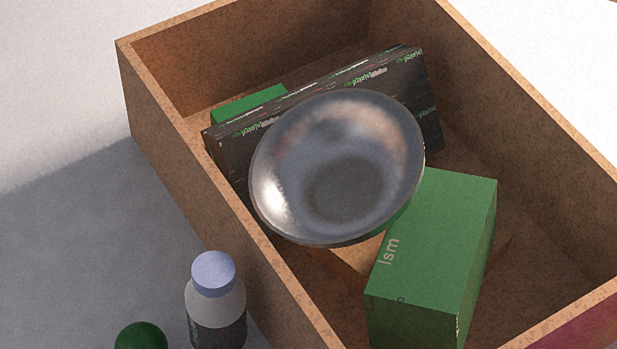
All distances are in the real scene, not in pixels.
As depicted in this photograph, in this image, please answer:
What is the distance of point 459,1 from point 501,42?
6.8cm

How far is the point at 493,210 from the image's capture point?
0.719 metres

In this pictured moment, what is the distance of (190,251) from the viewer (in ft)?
2.591

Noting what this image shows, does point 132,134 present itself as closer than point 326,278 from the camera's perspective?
No

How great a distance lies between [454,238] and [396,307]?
0.219 feet

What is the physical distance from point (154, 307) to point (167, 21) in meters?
0.230

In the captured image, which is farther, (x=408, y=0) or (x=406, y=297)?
(x=408, y=0)

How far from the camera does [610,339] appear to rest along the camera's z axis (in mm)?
739

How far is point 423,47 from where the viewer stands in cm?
85.5

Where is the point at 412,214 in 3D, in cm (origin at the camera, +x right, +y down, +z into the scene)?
(7.5, 2.9, 69.4)

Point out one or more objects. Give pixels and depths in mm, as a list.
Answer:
- bottle (216, 304): 660 mm
- bowl (337, 168): 741 mm

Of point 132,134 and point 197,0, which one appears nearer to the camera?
point 132,134

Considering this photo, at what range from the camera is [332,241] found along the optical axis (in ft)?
2.180

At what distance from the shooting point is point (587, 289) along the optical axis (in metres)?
0.778

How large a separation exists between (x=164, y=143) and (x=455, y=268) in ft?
0.841

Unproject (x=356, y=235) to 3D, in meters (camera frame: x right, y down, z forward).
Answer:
(0.033, 0.042, 0.661)

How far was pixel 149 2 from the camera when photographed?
96.2 centimetres

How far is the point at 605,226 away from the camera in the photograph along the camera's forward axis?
0.731 meters
